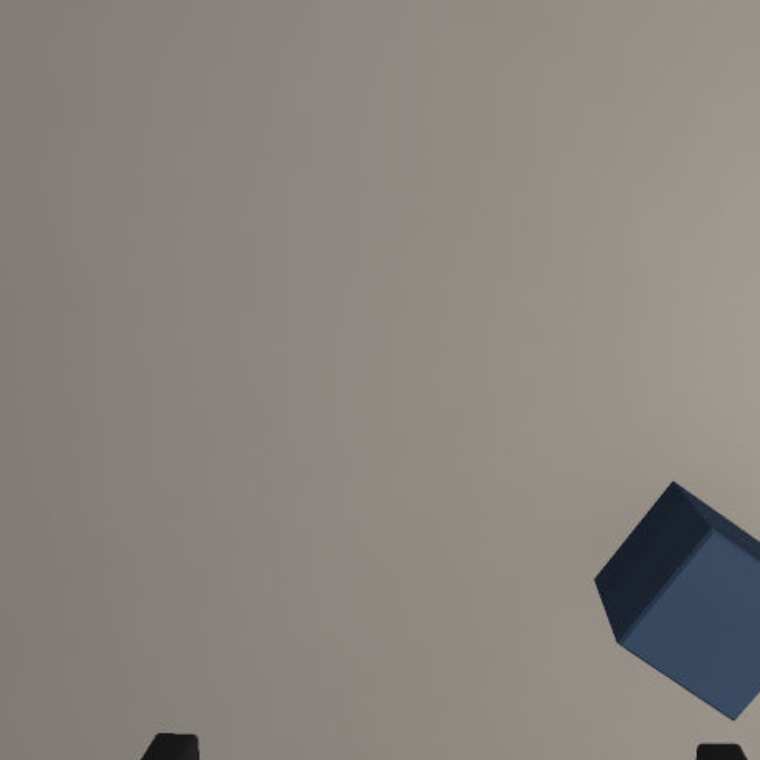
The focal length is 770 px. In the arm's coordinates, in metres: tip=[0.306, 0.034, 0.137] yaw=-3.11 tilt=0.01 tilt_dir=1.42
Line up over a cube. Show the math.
Cube: pixel (705, 602)
Going straight down, the gripper lands at: (454, 568)
Gap right in the image ≈ 0.068 m
Gap up in the image ≈ 0.011 m (measured parallel to the ground, though from here the point appears below the landing spot)
Image right, in the arm's axes = (cos(yaw), sin(yaw)) = (cos(-3.11), sin(-3.11)) = (-1.000, -0.032)
Image up, in the arm's axes = (-sin(yaw), cos(yaw)) = (0.032, -1.000)
Move = gap right × image right + gap up × image up = 0.068 × (-1.000, -0.032) + 0.011 × (0.032, -1.000) = (-0.068, -0.013) m
Target = tip + move = (0.306, 0.034) + (-0.068, -0.013) = (0.238, 0.021) m
Length of the move = √((-0.068)² + (-0.013)²) = 0.069 m
Lined up already (within 0.02 m)? 0.069 ≥ 0.02, so no
